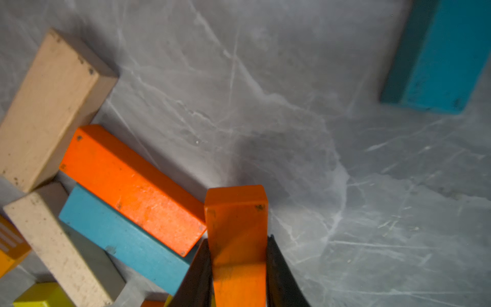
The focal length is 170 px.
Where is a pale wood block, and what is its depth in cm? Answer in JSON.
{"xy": [82, 269], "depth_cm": 12.1}
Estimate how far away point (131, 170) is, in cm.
9.9
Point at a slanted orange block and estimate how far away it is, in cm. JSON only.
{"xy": [236, 207], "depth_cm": 7.8}
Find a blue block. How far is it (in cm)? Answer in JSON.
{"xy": [442, 54], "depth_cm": 7.5}
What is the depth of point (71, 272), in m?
0.122
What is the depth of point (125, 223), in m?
0.108
